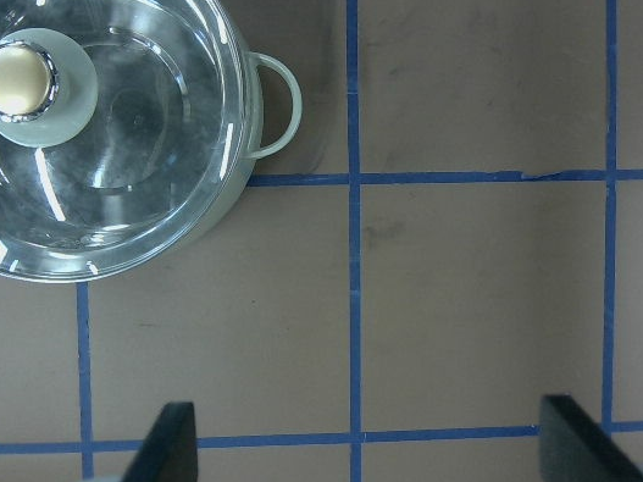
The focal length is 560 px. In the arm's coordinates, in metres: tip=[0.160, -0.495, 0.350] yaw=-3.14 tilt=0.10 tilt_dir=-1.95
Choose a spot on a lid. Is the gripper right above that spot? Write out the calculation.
Lid: at (43, 177)
Where the gripper would land: (322, 266)
Offset right in the picture ≈ -0.213 m
Offset up in the picture ≈ 0.081 m
Picture right, in the arm's axes = (cos(yaw), sin(yaw)) = (cos(-3.14), sin(-3.14)) = (-1.000, -0.002)
Picture up, in the arm's axes = (-sin(yaw), cos(yaw)) = (0.002, -1.000)
Move = offset right × picture right + offset up × picture up = -0.213 × (-1.000, -0.002) + 0.081 × (0.002, -1.000) = (0.213, -0.081) m
Target = tip + move = (0.160, -0.495) + (0.213, -0.081) = (0.373, -0.576) m
Length of the move = √(0.213² + (-0.081)²) = 0.228 m
Lined up (within 0.02 m)? 0.228 ≥ 0.02, so no
